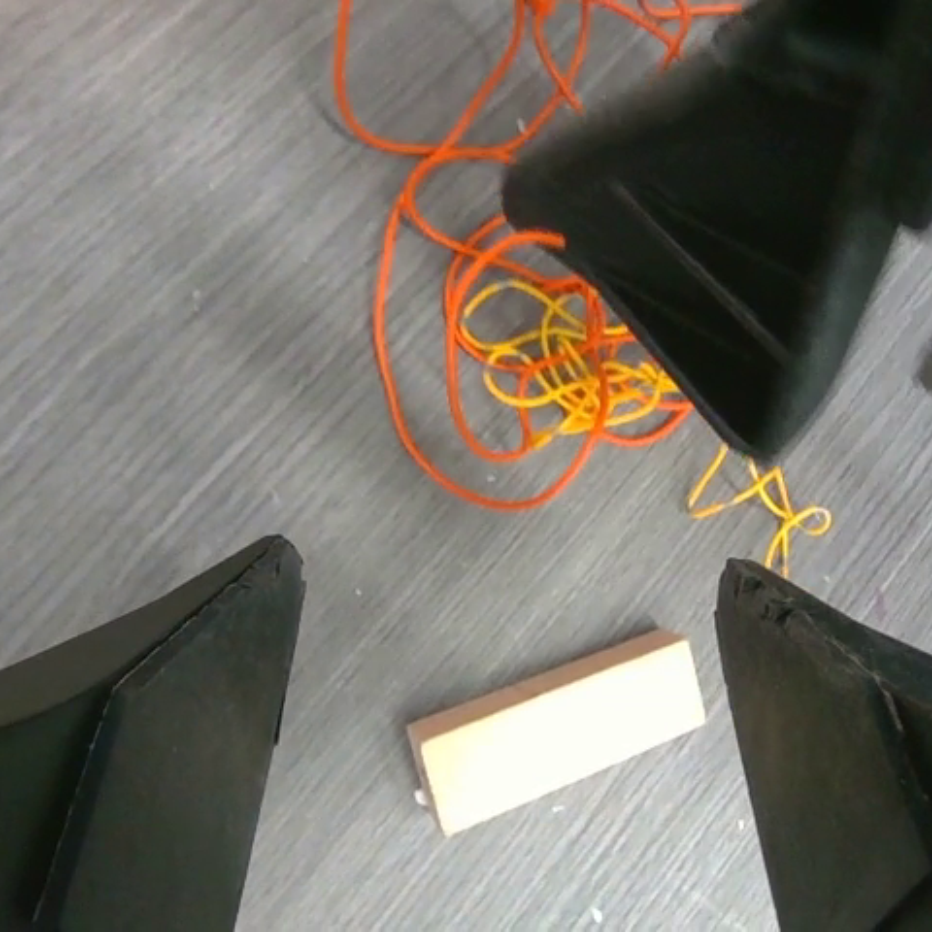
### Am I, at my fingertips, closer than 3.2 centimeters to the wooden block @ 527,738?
No

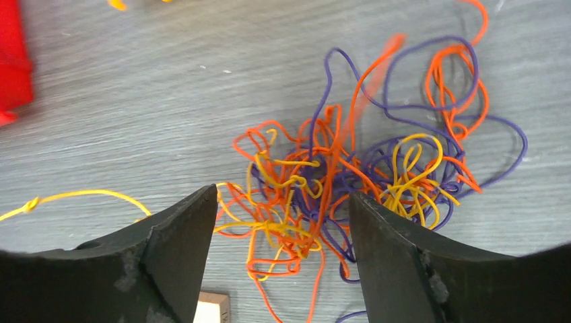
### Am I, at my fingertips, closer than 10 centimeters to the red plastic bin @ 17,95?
No

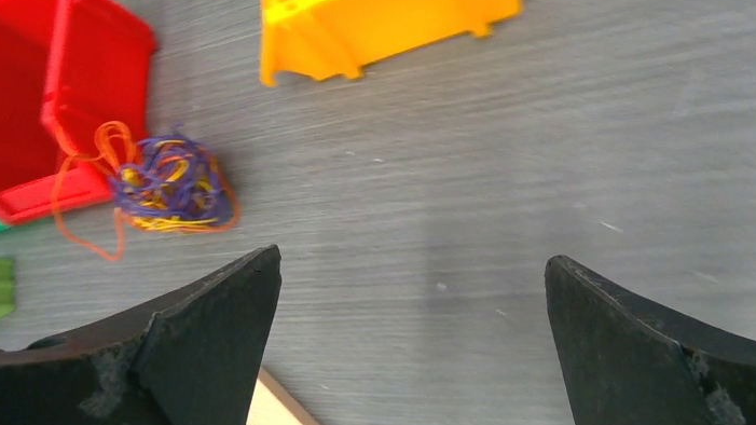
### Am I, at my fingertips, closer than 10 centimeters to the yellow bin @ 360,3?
No

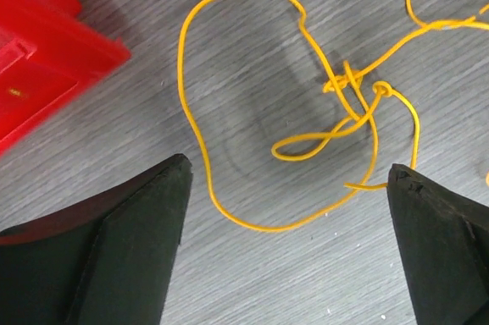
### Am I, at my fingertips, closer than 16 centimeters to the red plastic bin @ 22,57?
Yes

